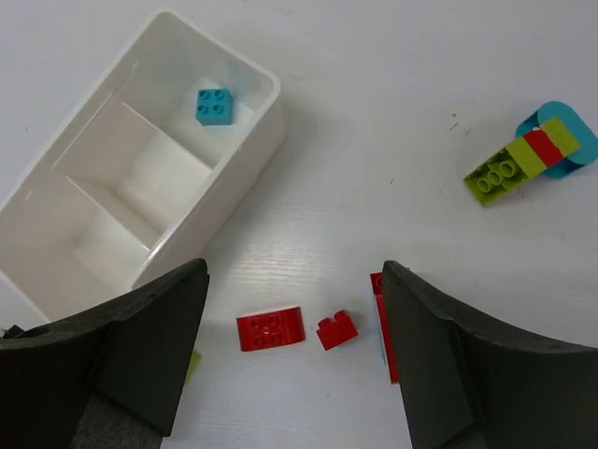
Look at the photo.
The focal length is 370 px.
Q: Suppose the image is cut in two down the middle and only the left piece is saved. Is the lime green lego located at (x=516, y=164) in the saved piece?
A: no
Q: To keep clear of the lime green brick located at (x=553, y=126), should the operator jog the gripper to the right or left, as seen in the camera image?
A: left
